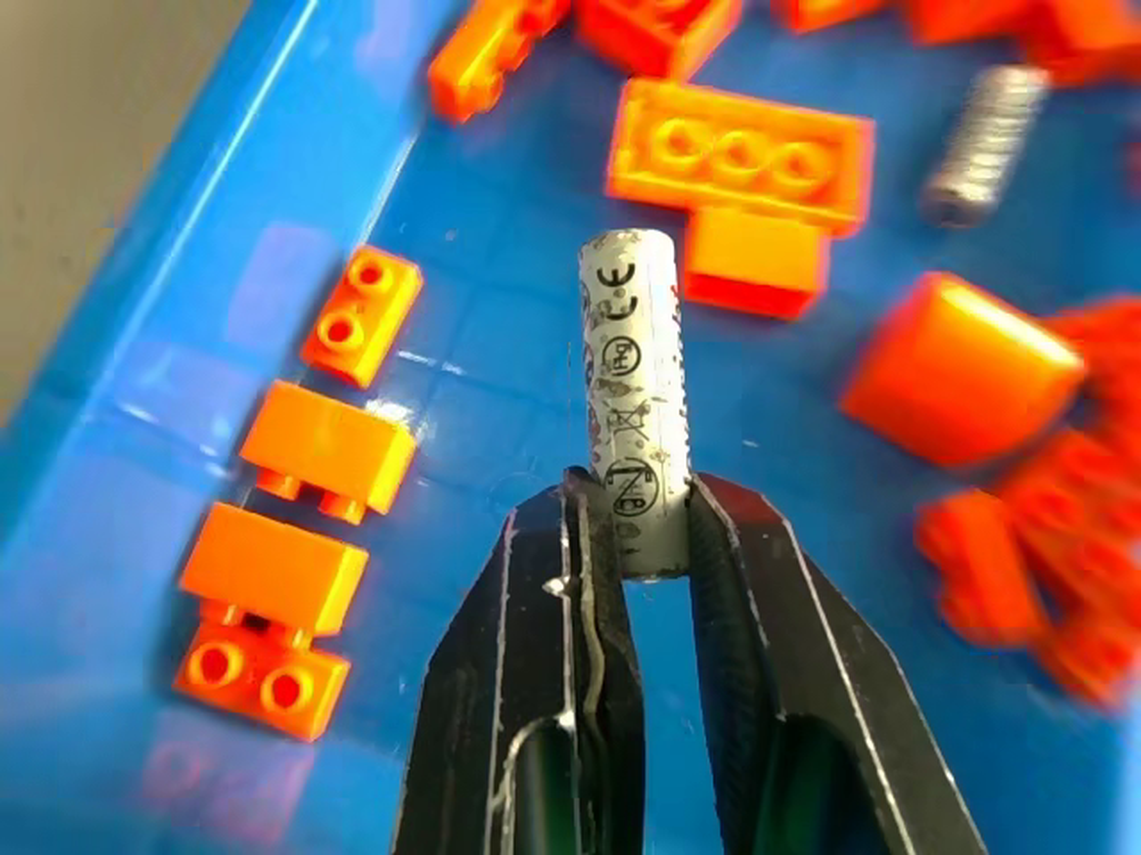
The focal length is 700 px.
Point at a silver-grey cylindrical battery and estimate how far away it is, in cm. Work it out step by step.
Position in the image: (628, 271)
Endpoints: (626, 230), (647, 576)
Size in pixels = sqrt((647 - 626)**2 + (576 - 230)**2) = 347 px
True size ~ 4.7 cm
Depth = focal length * true size / size in pixels = 700 * 4.7 / 347 = 9.5 cm
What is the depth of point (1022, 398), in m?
0.14
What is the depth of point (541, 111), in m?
0.18
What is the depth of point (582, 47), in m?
0.19
